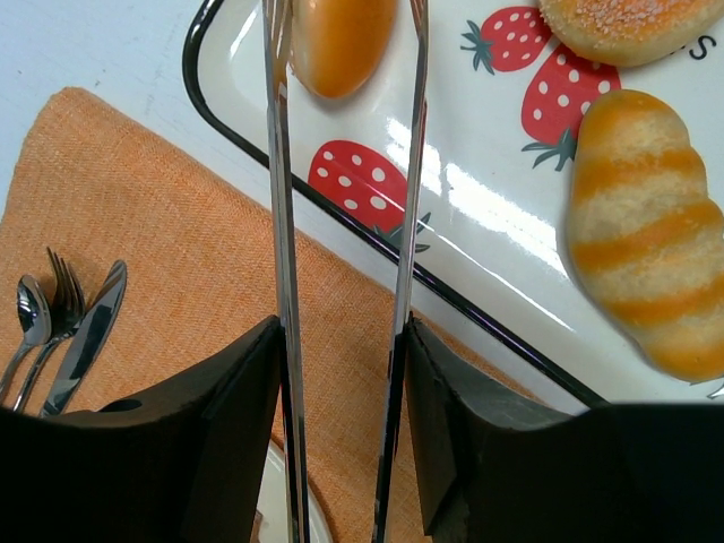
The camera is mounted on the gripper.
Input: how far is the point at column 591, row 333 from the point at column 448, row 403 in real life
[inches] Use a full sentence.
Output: The straight-line distance between the point at column 448, row 403 and the point at column 591, row 333 is 6.6 inches.
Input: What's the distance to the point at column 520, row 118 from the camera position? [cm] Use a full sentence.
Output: In camera coordinates, the point at column 520, row 118 has a depth of 22.2 centimeters.
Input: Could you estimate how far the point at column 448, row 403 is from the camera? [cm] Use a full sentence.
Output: The estimated depth of the point at column 448, row 403 from the camera is 8.0 centimeters.
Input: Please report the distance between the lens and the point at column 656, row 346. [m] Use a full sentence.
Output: The depth of the point at column 656, row 346 is 0.191 meters.
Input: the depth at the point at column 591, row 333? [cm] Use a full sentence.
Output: The distance between the lens and the point at column 591, row 333 is 21.7 centimeters.
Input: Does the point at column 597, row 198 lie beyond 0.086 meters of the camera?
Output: yes
